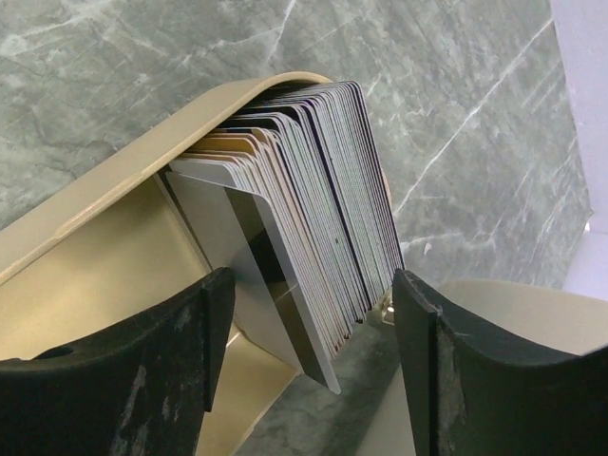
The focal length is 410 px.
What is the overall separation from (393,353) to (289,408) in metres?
0.09

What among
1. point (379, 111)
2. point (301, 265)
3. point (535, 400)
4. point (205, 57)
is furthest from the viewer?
point (379, 111)

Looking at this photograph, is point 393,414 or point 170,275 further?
point 393,414

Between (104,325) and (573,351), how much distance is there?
0.602 ft

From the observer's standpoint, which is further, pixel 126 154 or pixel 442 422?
pixel 126 154

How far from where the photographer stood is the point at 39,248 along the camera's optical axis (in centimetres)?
9.7

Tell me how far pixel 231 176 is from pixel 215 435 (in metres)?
0.11

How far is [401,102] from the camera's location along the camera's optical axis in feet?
0.80

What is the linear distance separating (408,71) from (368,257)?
14.4 centimetres

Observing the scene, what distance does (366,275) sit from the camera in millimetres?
154

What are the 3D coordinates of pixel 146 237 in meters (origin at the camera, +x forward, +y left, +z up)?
(0.159, 0.059, -0.004)

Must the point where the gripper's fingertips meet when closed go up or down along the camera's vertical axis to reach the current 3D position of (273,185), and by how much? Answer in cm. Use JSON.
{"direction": "up", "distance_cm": 3.0}

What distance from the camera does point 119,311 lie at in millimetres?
158

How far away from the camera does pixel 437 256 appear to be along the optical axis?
30.5 centimetres

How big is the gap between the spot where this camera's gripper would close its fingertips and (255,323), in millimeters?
35

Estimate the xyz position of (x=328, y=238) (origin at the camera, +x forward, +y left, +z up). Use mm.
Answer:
(137, -8, -4)

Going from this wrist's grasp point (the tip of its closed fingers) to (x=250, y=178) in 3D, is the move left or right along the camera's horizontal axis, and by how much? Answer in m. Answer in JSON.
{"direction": "left", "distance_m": 0.018}

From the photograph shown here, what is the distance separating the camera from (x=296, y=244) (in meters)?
0.13

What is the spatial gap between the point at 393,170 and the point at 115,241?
0.534 feet

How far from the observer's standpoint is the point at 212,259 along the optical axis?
16.3cm

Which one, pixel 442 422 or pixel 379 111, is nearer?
pixel 442 422

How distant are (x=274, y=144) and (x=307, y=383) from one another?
165 mm

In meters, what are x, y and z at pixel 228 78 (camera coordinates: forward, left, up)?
(0.170, 0.031, 0.061)

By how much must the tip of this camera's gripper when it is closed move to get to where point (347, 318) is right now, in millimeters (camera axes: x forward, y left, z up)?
(2, -13, -16)

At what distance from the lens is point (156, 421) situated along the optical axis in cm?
8.3

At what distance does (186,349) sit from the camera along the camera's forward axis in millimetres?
100

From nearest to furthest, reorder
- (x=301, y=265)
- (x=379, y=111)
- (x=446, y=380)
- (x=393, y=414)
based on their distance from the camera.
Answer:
(x=446, y=380) → (x=301, y=265) → (x=393, y=414) → (x=379, y=111)
